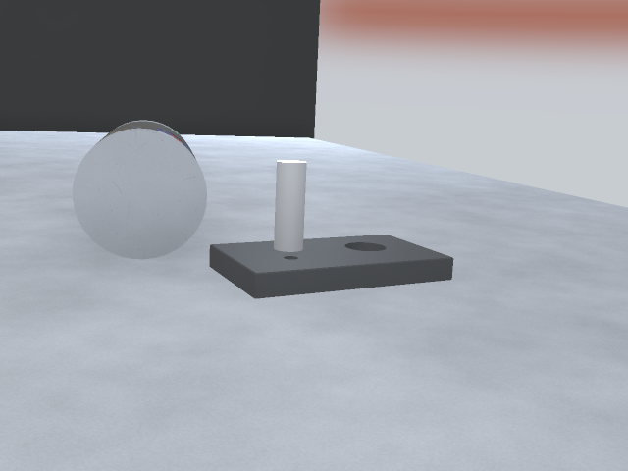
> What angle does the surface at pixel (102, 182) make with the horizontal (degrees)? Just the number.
90
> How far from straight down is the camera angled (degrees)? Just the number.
79
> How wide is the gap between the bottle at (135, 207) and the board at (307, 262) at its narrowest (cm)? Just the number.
1.7
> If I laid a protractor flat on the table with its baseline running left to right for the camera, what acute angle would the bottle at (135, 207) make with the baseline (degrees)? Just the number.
78
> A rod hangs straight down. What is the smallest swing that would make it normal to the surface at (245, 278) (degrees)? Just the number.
90
